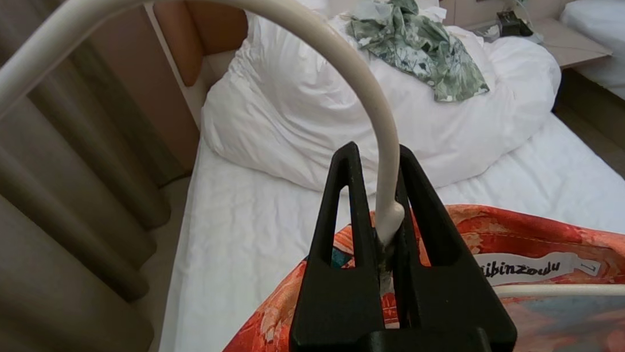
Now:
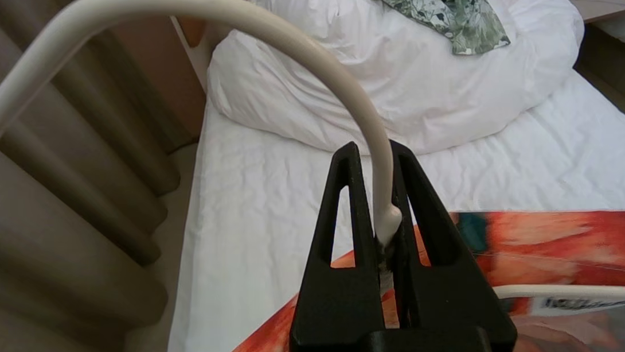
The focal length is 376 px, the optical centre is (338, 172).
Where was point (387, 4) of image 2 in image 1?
[373, 53]
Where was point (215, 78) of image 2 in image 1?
[209, 118]
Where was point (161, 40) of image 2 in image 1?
[159, 78]
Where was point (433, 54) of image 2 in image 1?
[416, 101]
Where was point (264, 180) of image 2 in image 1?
[253, 218]
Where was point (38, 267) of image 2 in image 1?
[21, 305]
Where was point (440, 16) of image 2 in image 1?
[422, 65]
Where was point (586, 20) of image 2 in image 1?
[564, 66]
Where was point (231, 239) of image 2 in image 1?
[219, 278]
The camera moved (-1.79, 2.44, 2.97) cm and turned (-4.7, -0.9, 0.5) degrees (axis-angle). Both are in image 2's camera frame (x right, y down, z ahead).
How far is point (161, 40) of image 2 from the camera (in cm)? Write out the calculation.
Same point in image 1: (159, 78)
Lens distortion: small
With the camera's turn undone = (159, 78) rotated by (4.7, 0.9, -0.5) degrees = (161, 47)
Shift in y = 47 - 40 = 7 px, too small to triangulate
Estimated depth ≈ 172.9 cm
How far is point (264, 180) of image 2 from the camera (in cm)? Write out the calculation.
Same point in image 1: (253, 218)
Lens distortion: small
With the camera's turn undone = (253, 218) rotated by (4.7, 0.9, -0.5) degrees = (260, 188)
Shift in y = 188 - 180 = 8 px, too small to triangulate
Estimated depth ≈ 102.8 cm
